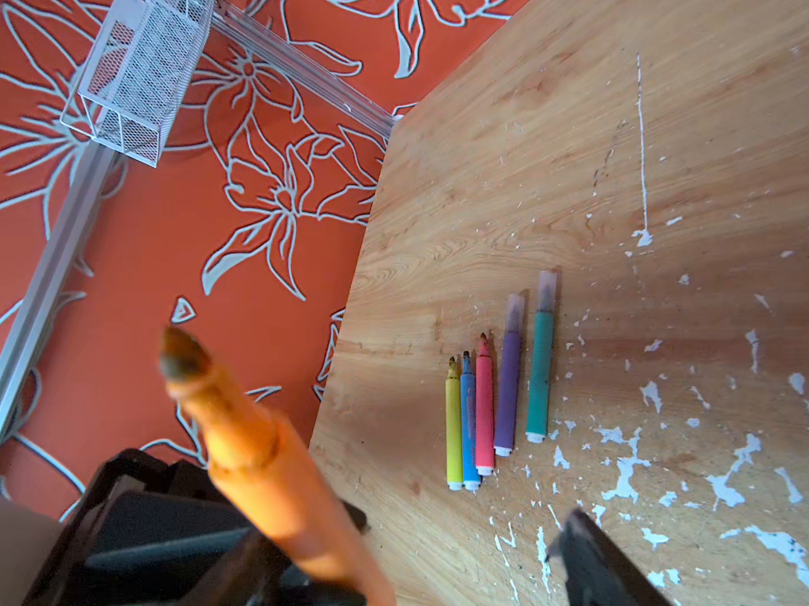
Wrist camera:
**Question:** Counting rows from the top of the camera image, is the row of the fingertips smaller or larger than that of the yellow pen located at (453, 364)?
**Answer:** The row number is larger for the fingertips.

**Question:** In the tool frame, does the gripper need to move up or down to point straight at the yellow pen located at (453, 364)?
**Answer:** It's down.

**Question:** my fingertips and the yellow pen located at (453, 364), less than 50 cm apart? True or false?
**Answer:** True.

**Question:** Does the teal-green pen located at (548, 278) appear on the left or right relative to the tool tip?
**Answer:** Right, that's it.

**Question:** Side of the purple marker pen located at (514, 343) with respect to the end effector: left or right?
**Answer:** Should be right.

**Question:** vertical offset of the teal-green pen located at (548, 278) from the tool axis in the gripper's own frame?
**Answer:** Move 3.9 cm down.

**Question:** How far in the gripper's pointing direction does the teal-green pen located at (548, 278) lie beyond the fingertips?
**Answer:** Estimated 25.0 cm.

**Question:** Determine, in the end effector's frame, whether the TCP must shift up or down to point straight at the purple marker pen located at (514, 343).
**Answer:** Move down.

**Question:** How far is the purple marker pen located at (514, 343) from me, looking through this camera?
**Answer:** Depth: 34.6 cm.

